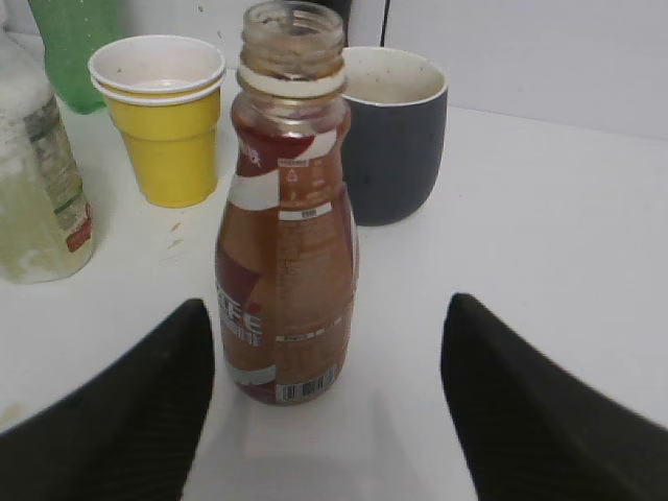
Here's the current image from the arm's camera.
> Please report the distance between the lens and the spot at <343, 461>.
0.21 m
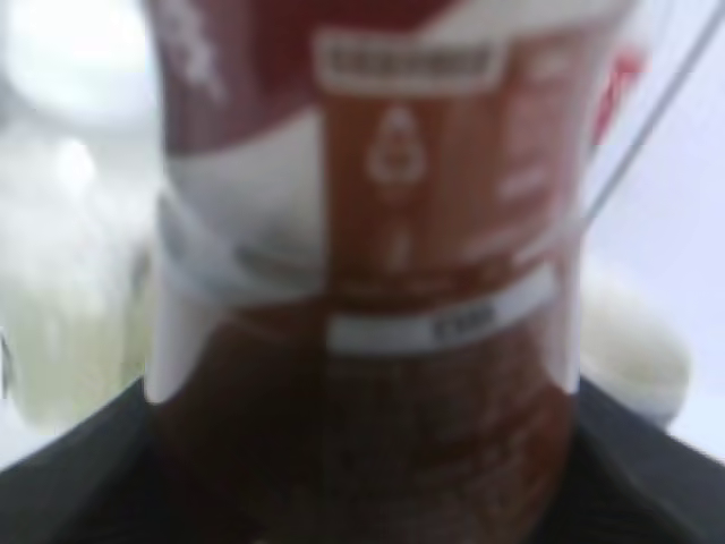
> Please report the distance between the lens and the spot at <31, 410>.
0.20 m
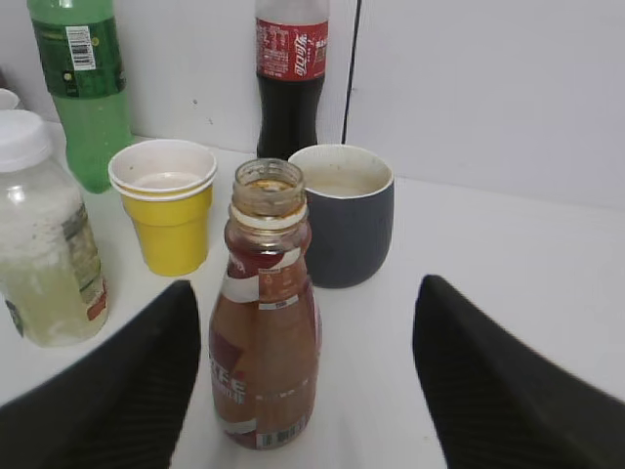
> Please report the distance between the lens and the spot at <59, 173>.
0.26 m
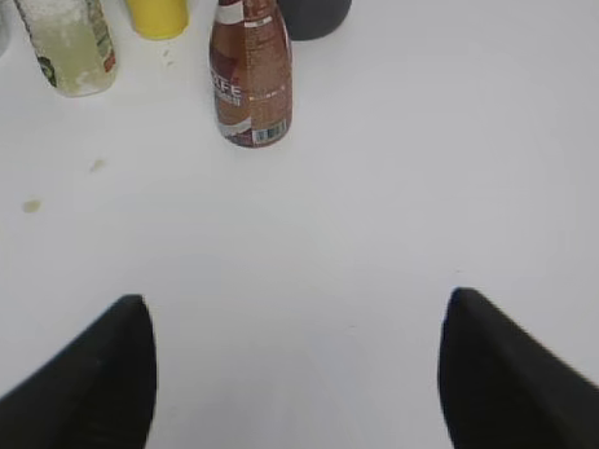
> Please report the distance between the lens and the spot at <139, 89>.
0.50 m
